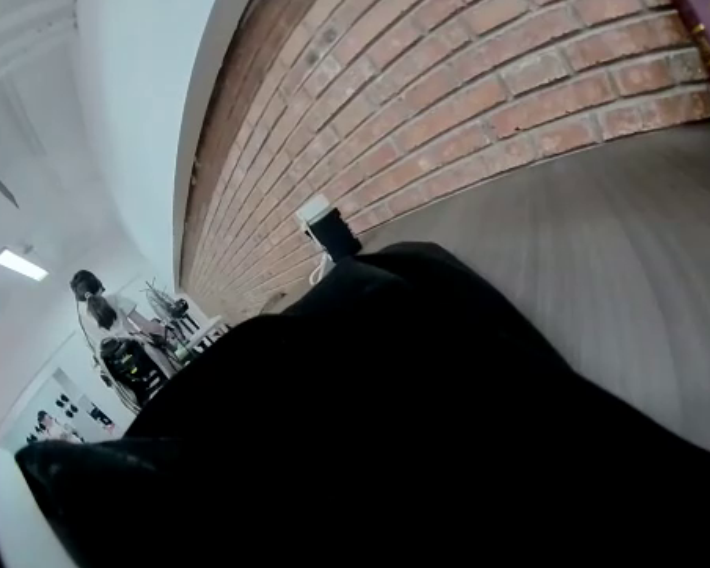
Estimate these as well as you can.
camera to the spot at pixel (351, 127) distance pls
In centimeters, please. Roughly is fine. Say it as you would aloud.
fifty-four centimetres
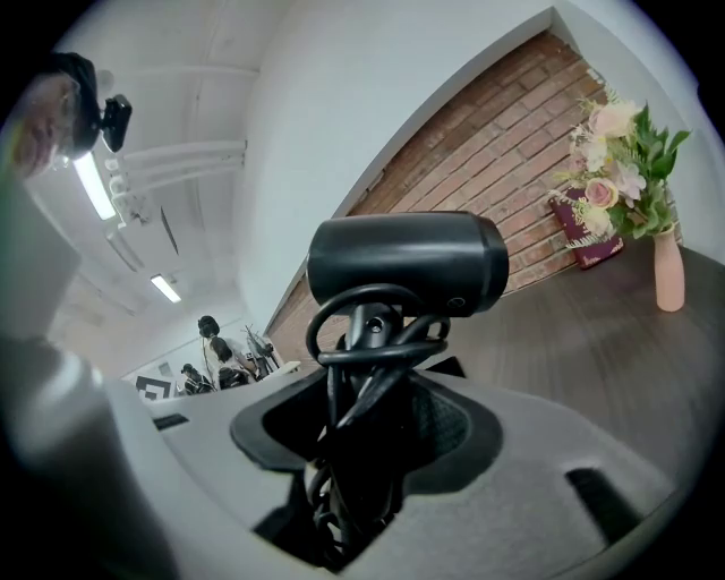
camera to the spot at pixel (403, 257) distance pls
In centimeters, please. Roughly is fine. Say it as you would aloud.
ten centimetres
